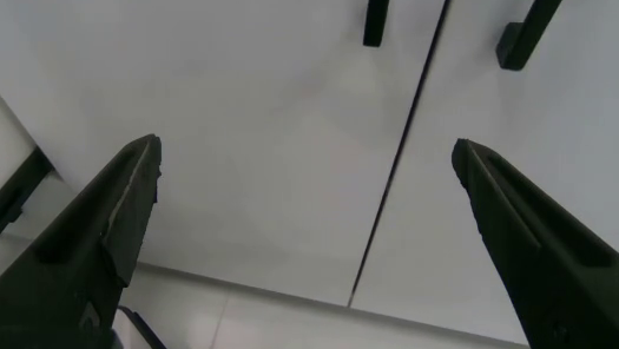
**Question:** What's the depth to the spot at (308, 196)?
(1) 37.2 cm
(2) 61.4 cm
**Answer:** (1)

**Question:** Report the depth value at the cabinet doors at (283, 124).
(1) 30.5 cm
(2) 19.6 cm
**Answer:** (1)

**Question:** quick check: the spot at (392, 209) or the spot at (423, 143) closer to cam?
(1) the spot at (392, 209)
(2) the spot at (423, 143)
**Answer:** (2)

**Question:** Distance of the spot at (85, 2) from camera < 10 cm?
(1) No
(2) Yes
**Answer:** (1)

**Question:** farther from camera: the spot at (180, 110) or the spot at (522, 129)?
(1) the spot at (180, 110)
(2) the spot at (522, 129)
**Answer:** (1)

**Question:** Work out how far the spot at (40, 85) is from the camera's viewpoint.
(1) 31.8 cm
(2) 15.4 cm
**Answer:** (1)

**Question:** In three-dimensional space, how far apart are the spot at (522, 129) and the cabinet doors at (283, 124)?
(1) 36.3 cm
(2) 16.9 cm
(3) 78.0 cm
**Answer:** (2)

